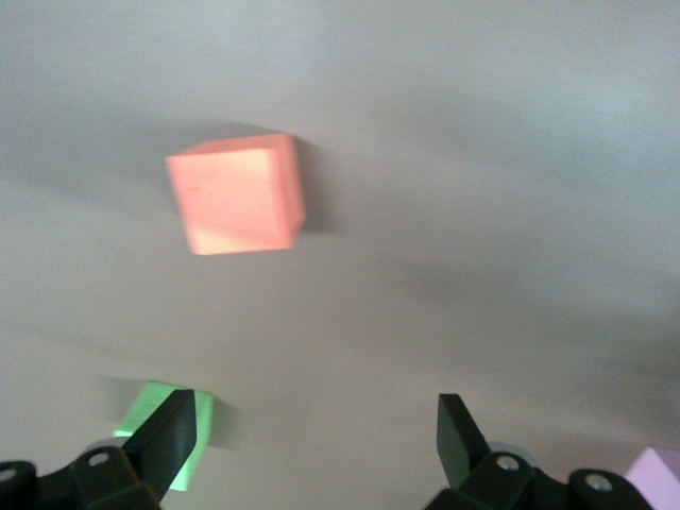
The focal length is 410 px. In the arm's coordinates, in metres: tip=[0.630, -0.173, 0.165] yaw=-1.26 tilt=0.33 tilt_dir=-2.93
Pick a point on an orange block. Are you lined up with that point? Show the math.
Orange block: at (237, 185)
Going straight down, the gripper lands at: (336, 250)
Error right in the picture ≈ -0.054 m
Error up in the picture ≈ 0.067 m
Picture right, in the arm's axes = (cos(yaw), sin(yaw)) = (cos(-1.26), sin(-1.26)) = (0.306, -0.952)
Picture up, in the arm's axes = (-sin(yaw), cos(yaw)) = (0.952, 0.306)
Move = error right · picture right + error up · picture up = -0.054 · (0.306, -0.952) + 0.067 · (0.952, 0.306) = (0.047, 0.072) m
Target = tip + move = (0.630, -0.173) + (0.047, 0.072) = (0.677, -0.101) m
Length of the move = √(0.047² + 0.072²) = 0.086 m
Lined up (within 0.02 m)? 0.086 ≥ 0.02, so no
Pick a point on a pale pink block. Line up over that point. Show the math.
Pale pink block: at (655, 472)
Going straight down, the gripper lands at: (336, 250)
Error right in the picture ≈ 0.304 m
Error up in the picture ≈ -0.229 m
Picture right, in the arm's axes = (cos(yaw), sin(yaw)) = (cos(-1.26), sin(-1.26)) = (0.306, -0.952)
Picture up, in the arm's axes = (-sin(yaw), cos(yaw)) = (0.952, 0.306)
Move = error right · picture right + error up · picture up = 0.304 · (0.306, -0.952) + (-0.229) · (0.952, 0.306) = (-0.125, -0.359) m
Target = tip + move = (0.630, -0.173) + (-0.125, -0.359) = (0.505, -0.532) m
Length of the move = √((-0.125)² + (-0.359)²) = 0.380 m
Lined up to begin with (within 0.02 m)? 0.380 ≥ 0.02, so no
